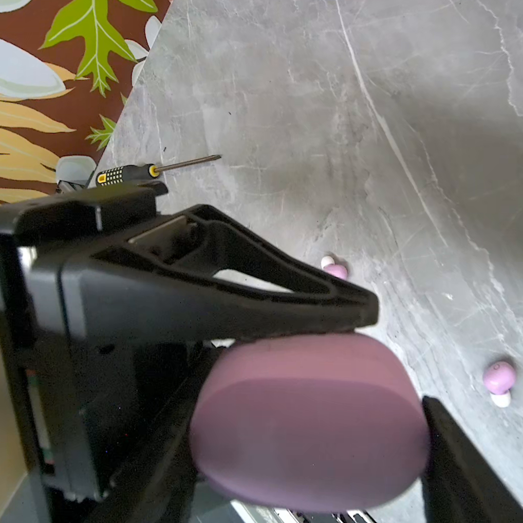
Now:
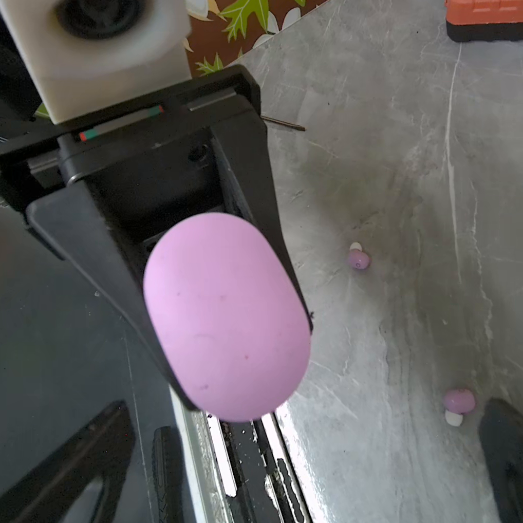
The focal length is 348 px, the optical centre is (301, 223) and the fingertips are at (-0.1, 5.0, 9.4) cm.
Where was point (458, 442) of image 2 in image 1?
[515, 417]
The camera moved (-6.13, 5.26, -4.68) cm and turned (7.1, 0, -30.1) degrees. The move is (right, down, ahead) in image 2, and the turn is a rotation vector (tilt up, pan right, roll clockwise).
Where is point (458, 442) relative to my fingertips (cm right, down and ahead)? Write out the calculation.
In image 1: (515, 417)
Lens distortion: small
With the camera's turn undone = (515, 417) rotated by (-7.1, 0, 30.1) degrees = (386, 570)
Disparity in y = 570 - 442 = 128 px
Pixels from centre = 570 - 223 = 347 px
Depth = (focal length * move down - pixels from centre * move ahead) / disparity = (348 * 5.26 - 347 * (-4.68)) / 128 = (1830.48 - (-1623.96)) / 128 = 3454.44 / 128 = 27.0 cm
Right of the camera ≈ 12.2 cm
Down from the camera ≈ 15.9 cm
From the fingertips = (right, down, depth) - fingertips = (12.2, 15.9, 27.0) - (-0.1, 5.0, 9.4) = (12.3, 10.9, 17.6) cm
Would closing now pinch that exact spot? no
